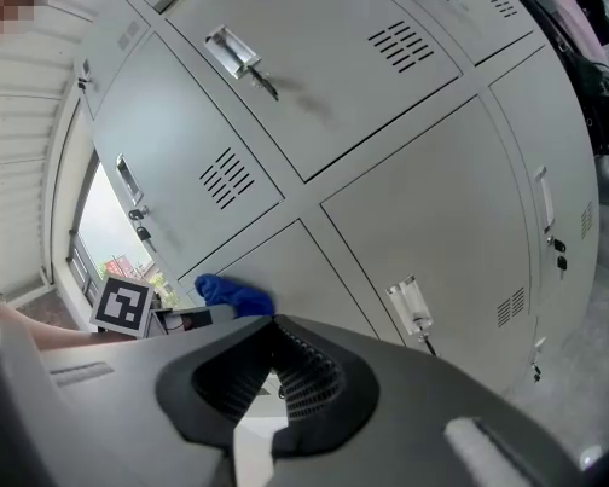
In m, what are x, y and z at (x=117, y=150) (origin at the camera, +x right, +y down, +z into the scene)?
(-0.350, -0.174, 0.211)

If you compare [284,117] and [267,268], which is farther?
[267,268]

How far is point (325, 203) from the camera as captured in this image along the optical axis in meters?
0.211

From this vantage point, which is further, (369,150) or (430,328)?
(430,328)

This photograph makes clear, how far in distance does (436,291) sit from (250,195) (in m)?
0.284

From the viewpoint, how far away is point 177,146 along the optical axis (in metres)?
0.203

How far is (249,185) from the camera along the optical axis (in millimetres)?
213

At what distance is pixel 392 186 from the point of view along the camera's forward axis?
196 millimetres

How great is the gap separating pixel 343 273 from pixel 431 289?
0.421ft

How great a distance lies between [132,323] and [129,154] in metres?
0.289

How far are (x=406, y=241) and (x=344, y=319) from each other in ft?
0.456

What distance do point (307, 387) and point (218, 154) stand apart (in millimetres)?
251

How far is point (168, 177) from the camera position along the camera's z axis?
21.9 centimetres

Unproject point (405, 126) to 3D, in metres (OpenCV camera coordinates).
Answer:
(0.116, -0.126, 0.171)

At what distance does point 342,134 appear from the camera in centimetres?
18.3

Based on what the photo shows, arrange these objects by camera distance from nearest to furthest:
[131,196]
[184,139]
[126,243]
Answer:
[184,139] → [131,196] → [126,243]

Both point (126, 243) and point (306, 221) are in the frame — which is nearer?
point (306, 221)

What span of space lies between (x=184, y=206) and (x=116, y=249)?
7.196ft

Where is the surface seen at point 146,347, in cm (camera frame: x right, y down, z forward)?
(-6.3, 4.6, 5.4)

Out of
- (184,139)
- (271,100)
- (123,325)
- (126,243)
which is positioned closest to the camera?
(123,325)

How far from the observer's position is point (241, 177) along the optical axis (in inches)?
8.27

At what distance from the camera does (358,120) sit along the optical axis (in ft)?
0.575

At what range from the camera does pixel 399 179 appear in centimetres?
19.2
